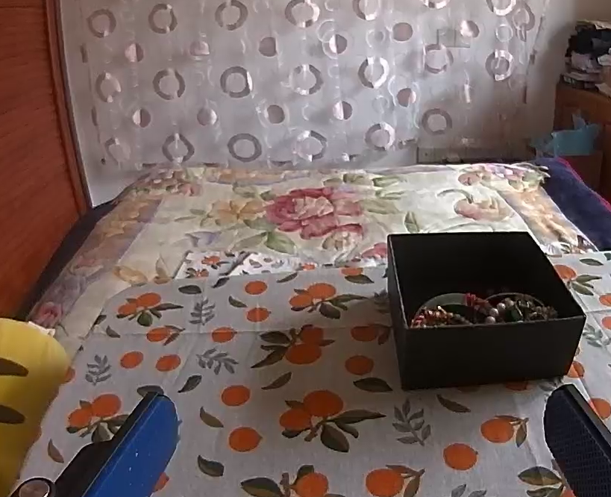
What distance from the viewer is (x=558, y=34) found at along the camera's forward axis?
1887mm

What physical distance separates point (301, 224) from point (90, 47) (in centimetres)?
158.1

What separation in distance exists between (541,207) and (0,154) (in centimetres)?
141.7

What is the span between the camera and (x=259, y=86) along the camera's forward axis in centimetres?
204.6

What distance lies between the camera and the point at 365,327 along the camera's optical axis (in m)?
0.367

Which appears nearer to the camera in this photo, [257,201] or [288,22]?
[257,201]

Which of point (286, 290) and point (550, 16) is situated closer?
point (286, 290)

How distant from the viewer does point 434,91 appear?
2.057m

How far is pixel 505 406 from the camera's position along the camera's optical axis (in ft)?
0.900

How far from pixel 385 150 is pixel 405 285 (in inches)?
75.15

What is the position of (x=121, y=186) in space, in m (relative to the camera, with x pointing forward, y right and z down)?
(2.234, -0.955, -0.323)

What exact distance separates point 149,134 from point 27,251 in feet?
4.233

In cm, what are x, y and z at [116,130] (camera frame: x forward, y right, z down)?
(210.9, -95.2, -58.3)

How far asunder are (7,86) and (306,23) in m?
1.409

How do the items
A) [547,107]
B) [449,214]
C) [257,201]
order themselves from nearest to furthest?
[449,214], [257,201], [547,107]

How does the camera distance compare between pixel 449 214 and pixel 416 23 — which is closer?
pixel 449 214

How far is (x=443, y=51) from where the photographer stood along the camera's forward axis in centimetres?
196.3

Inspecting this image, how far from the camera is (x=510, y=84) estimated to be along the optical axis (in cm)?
200.2

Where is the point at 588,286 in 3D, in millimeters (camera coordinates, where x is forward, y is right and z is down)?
(382, 271, 35)

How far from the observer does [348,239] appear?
1.089 meters

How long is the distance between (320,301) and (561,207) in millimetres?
1087

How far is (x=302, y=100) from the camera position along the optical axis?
2085 mm

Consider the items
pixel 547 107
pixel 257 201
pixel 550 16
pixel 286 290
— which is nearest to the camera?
pixel 286 290
